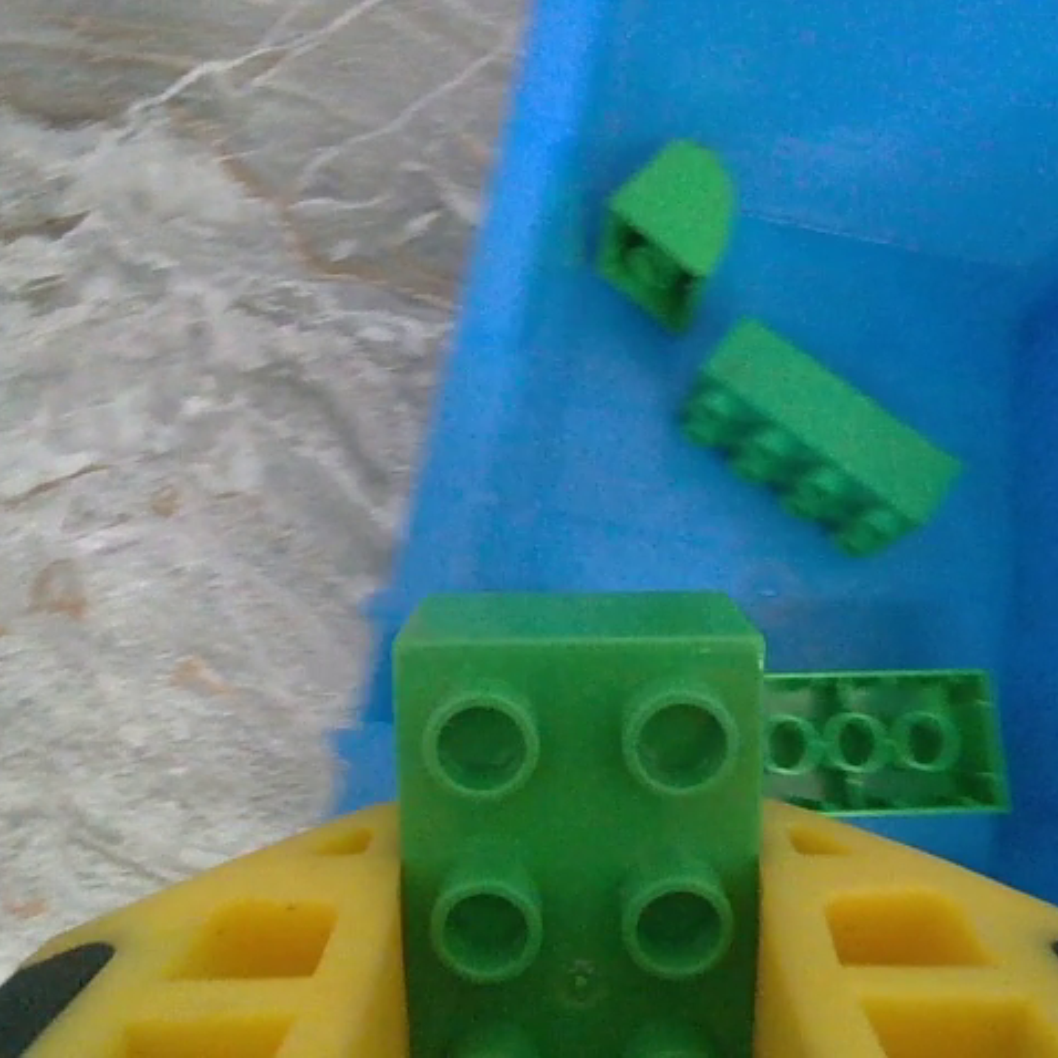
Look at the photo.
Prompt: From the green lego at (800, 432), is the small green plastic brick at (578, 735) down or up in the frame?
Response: Down.

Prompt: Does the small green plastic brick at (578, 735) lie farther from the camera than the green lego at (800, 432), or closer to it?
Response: Closer.

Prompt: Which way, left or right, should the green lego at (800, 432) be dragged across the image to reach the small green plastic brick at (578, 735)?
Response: Left.

